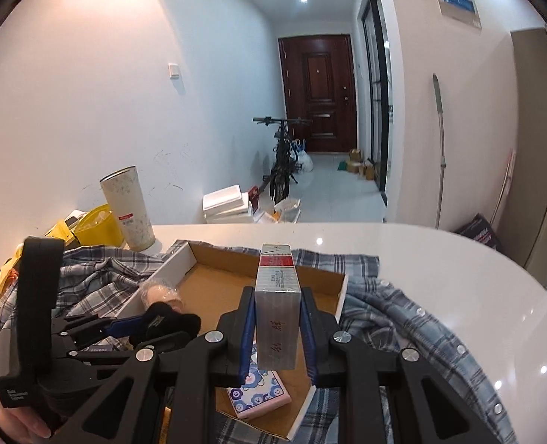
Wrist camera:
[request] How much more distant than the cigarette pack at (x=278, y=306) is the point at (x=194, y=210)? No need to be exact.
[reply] 127 centimetres
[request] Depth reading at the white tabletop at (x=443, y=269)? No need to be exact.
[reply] 29 centimetres
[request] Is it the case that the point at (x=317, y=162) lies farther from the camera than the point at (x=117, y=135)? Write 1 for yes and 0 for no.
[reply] 1
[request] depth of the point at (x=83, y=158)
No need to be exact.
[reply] 61 centimetres
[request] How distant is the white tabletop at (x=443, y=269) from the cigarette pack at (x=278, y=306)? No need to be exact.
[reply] 33 centimetres
